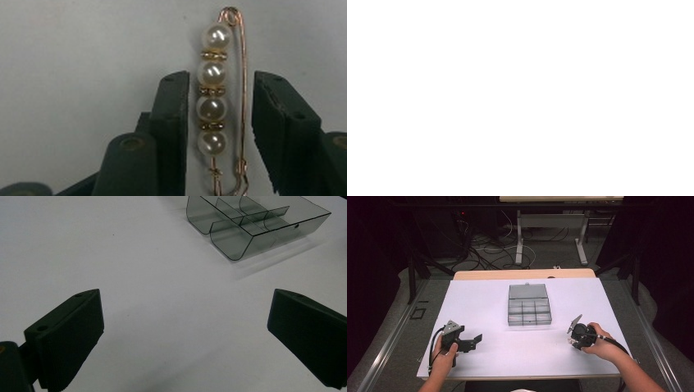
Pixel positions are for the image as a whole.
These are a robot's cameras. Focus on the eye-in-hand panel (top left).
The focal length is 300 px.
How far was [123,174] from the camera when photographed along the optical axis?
0.206ft

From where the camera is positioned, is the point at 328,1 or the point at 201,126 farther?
the point at 328,1

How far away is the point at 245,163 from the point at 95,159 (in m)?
0.06

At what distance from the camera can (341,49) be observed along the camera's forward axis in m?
0.12

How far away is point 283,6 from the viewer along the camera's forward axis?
117mm

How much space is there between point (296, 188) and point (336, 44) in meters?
0.07

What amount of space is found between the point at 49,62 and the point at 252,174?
0.09 meters

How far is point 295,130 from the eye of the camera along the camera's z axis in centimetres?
7.0

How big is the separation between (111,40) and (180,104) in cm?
5.1

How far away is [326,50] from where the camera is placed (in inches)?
4.76

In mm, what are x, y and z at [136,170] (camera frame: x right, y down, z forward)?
(-8, 15, 64)

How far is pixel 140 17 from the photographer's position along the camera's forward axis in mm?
115

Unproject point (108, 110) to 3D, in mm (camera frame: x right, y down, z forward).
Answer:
(-25, 5, 120)

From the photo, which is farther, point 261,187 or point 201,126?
point 261,187

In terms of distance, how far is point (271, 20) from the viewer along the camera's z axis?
11.8 cm

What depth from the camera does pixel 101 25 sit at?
115 mm

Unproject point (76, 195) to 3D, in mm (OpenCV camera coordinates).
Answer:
(-20, 20, 66)

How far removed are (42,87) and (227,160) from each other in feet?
0.26

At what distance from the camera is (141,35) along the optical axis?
0.381ft

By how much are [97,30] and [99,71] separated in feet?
0.05
